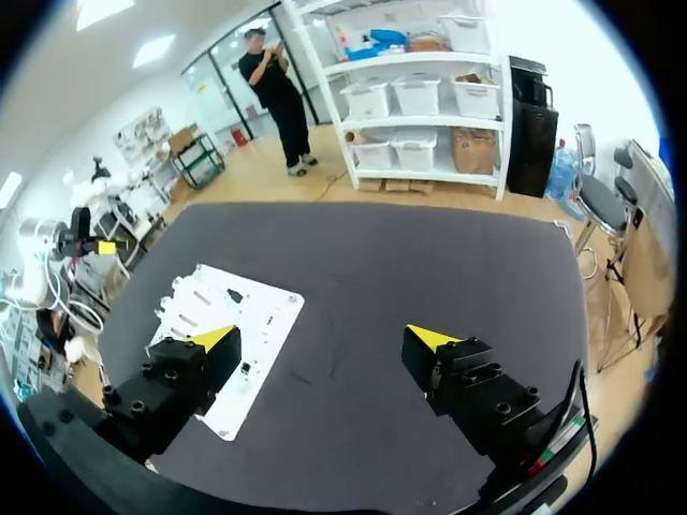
Query: Estimate the distance that separates point (263, 73) and point (300, 153).
[a] 0.89m [b] 1.52m [c] 2.61m [d] 0.52m
Result: [a] 0.89m
Query: When you look at this photo, can you tell me which of the two, point (443, 170) or point (158, 308), is positioned farther away from the camera that took it?
[a] point (158, 308) [b] point (443, 170)
Result: [b] point (443, 170)
Query: Say the depth of point (263, 73).
[a] 1.38m [b] 0.96m [c] 1.99m [d] 0.67m
Result: [a] 1.38m
